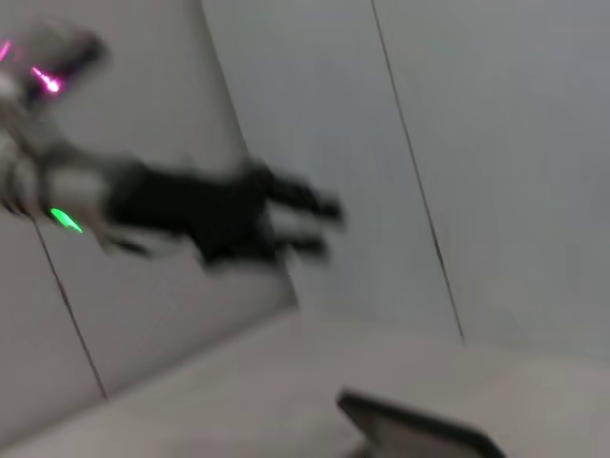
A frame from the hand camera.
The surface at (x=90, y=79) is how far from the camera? 86.7 cm
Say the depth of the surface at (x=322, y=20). 72.3 cm
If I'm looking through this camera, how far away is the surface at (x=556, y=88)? 51.5 cm
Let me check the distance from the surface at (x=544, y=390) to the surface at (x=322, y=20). 49.7 cm
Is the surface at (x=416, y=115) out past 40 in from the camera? nope
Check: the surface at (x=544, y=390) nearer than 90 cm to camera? yep
